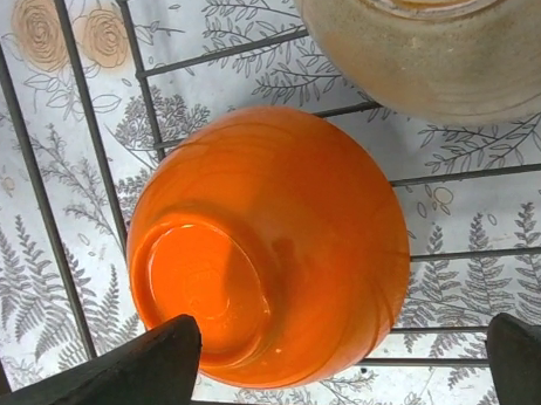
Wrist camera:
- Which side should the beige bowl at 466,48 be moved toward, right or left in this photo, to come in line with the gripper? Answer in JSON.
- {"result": "left"}
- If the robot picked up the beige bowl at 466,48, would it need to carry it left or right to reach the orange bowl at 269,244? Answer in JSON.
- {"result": "left"}
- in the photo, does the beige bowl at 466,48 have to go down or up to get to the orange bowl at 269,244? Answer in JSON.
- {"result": "down"}
